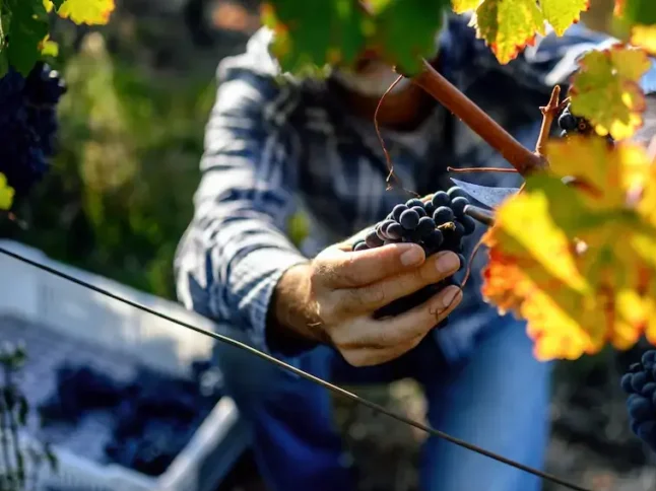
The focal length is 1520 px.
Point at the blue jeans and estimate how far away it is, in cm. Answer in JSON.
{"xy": [446, 470], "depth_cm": 193.1}
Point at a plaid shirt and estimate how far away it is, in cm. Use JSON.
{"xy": [349, 166], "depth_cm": 181.3}
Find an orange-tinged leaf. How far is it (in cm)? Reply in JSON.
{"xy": [612, 251], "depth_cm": 91.4}
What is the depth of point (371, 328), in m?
1.285
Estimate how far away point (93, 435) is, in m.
2.071
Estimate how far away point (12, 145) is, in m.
1.396
